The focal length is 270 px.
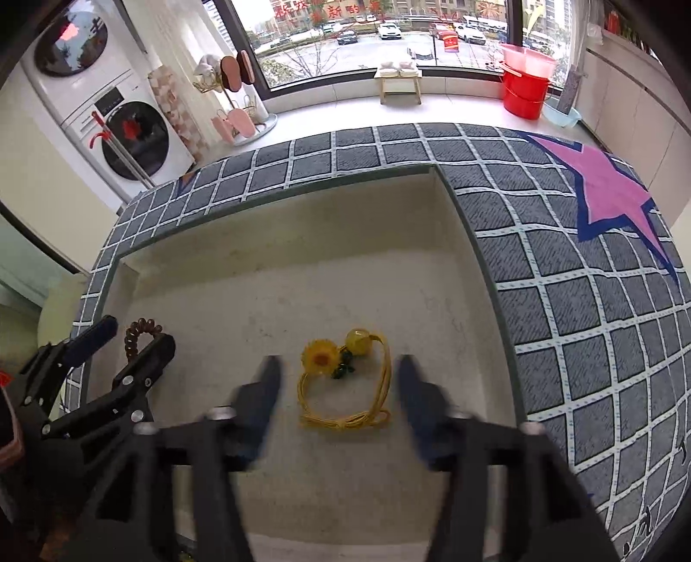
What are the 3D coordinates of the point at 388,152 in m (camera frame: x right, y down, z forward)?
(0.044, -0.125, 0.207)

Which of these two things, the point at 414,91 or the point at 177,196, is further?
the point at 414,91

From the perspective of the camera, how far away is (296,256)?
0.17 meters

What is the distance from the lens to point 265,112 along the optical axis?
1469 millimetres

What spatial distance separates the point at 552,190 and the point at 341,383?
0.727 ft

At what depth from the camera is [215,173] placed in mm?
261

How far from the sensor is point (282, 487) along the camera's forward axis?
0.11 metres

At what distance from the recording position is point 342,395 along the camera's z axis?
0.13m

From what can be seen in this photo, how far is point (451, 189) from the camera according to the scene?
132 mm

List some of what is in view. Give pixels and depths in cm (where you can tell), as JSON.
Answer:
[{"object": "pink star", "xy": [605, 190]}, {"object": "yellow bead", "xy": [358, 342], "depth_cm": 12.7}]

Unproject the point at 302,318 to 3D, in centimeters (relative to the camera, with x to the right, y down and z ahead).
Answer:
(-2.1, 1.4, 15.2)

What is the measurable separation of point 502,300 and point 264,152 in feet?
0.87

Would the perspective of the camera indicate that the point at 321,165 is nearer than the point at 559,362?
No

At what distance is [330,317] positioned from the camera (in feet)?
0.49

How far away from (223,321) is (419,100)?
1697 millimetres

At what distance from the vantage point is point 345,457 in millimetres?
113

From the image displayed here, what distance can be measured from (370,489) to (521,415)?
78 mm

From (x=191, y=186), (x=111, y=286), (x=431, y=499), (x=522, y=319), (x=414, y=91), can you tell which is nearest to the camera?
(x=431, y=499)
